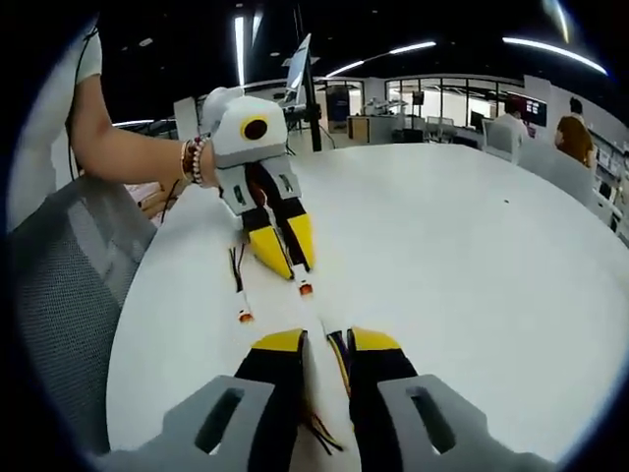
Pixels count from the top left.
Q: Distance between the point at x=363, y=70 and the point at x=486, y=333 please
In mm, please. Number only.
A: 7086
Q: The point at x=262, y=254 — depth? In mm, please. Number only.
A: 171
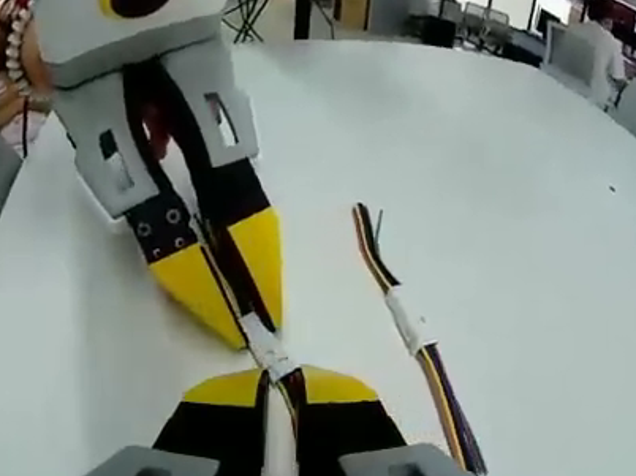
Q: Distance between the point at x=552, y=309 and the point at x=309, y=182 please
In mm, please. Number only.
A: 179
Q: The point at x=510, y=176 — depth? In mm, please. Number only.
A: 263
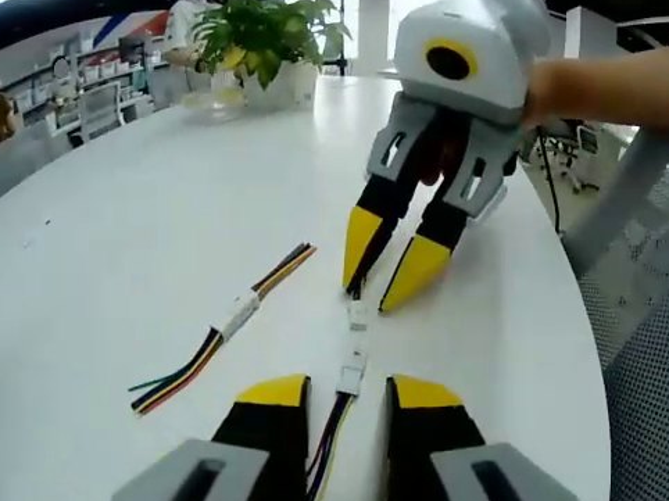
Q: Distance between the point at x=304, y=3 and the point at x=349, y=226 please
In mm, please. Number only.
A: 648
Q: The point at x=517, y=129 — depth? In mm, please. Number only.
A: 138
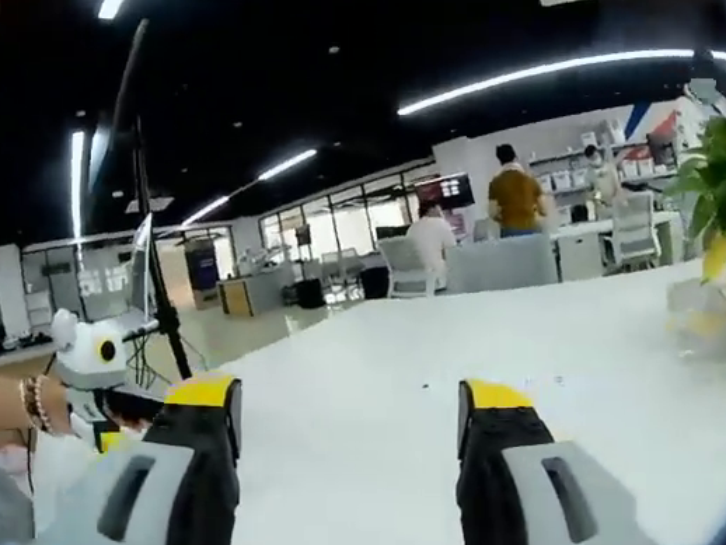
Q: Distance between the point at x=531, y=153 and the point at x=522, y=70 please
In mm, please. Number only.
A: 1950
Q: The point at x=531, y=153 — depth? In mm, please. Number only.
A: 4372
